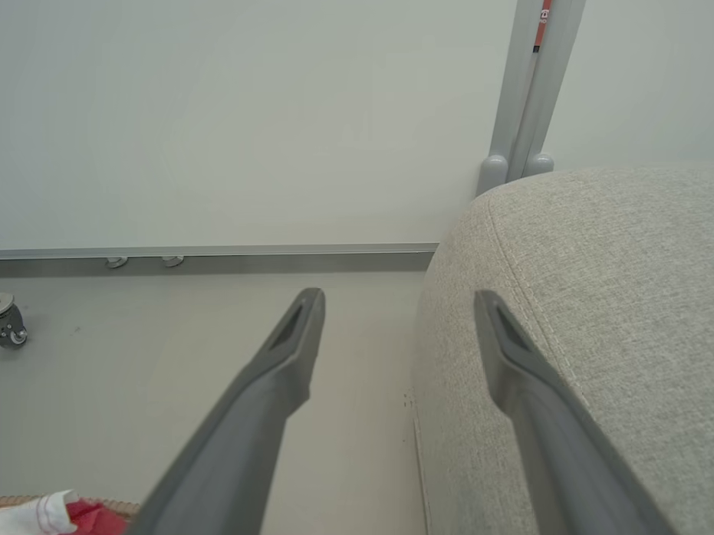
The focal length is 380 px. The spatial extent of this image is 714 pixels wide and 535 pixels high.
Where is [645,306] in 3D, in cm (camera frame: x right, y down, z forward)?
(13.4, 1.8, 16.2)

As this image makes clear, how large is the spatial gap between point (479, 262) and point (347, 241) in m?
0.429

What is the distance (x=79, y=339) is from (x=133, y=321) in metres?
0.084

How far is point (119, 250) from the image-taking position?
27.23 inches

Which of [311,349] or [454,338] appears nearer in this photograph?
[311,349]

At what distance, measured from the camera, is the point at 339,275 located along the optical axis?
0.739 m

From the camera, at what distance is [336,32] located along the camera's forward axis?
0.476 m

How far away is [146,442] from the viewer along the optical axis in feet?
1.617

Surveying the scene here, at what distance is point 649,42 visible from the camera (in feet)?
1.501

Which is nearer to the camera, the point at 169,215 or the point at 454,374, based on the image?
the point at 454,374

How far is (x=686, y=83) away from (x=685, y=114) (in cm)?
4.5

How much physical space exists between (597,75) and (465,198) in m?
0.234

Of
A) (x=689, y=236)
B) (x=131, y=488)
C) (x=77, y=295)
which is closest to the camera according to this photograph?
(x=689, y=236)

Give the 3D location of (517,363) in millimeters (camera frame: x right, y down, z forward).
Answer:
(34, 21, 77)

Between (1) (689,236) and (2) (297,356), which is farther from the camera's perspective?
(1) (689,236)

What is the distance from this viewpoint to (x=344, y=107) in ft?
1.735

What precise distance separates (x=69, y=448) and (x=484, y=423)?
56.6cm

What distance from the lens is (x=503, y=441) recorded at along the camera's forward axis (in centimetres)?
16.7

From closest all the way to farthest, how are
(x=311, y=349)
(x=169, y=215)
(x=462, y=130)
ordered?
(x=311, y=349)
(x=462, y=130)
(x=169, y=215)

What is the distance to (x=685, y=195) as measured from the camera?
0.732 ft

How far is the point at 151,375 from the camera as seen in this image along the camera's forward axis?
0.579 meters

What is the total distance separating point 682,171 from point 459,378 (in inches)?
8.78

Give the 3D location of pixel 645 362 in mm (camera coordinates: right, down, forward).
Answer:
(120, 39, 143)
